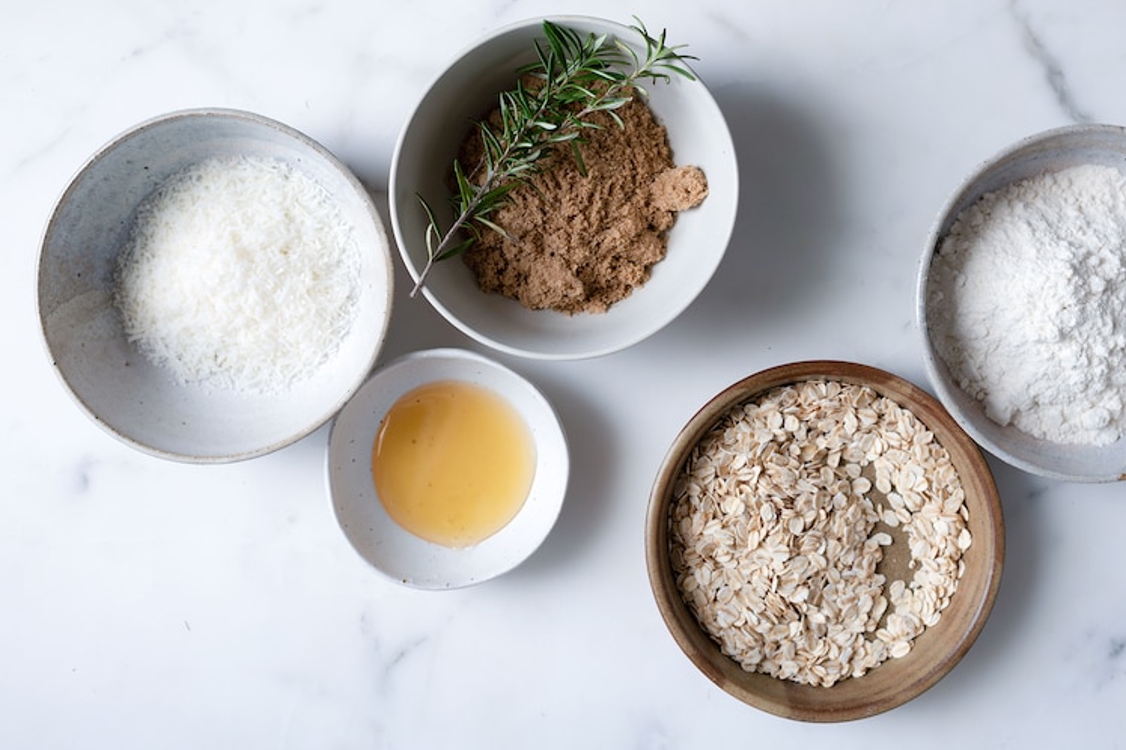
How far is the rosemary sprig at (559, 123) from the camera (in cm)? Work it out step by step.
Edge pixels: (411, 296), (691, 56)
Actual size: about 15.8 cm
Size in pixels = sqrt((691 - 411)^2 + (296 - 56)^2) = 369 px
Focal length: about 1240 px
Depth = focal length * actual size / size in pixels = 1240 * 15.8 / 369 = 53.1 cm
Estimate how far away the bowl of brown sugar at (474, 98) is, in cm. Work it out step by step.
Edge pixels: (387, 187), (739, 187)
Actual size: about 15.5 cm
Size in pixels = 739 - 387 = 352 px
Depth = focal length * actual size / size in pixels = 1240 * 15.5 / 352 = 54.6 cm
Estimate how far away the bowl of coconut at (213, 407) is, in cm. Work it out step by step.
Edge pixels: (35, 287), (394, 287)
Actual size: about 15.9 cm
Size in pixels = 394 - 35 = 359 px
Depth = focal length * actual size / size in pixels = 1240 * 15.9 / 359 = 54.9 cm
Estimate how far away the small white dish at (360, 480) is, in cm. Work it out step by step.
Edge pixels: (326, 468), (570, 468)
Actual size: about 11.4 cm
Size in pixels = 570 - 326 = 244 px
Depth = focal length * actual size / size in pixels = 1240 * 11.4 / 244 = 57.9 cm
